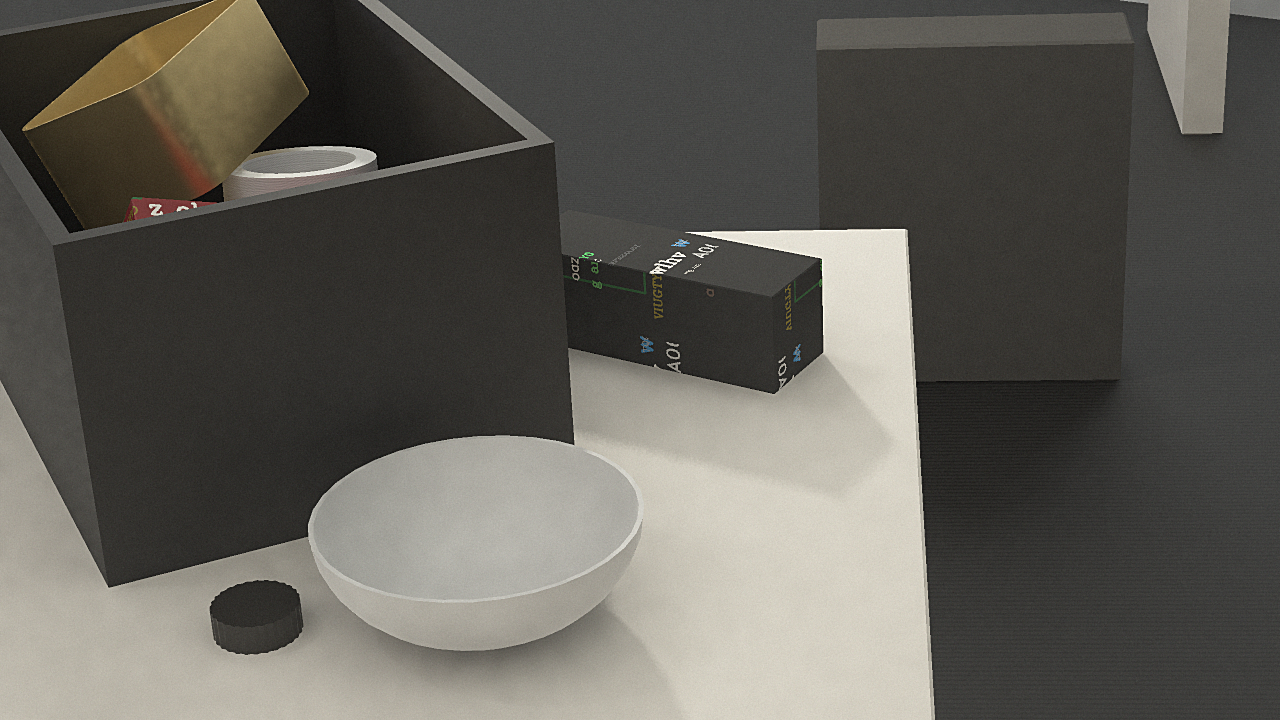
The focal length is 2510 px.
depth of the cap @ [256, 617] - 1.41 metres
estimated depth of the spot at [328, 155] - 1.70 metres
depth at the bowl @ [477, 539] - 1.49 metres
the box @ [690, 302] depth value - 1.67 metres
more distant of the spot at [1145, 357] / the spot at [575, 488] - the spot at [1145, 357]
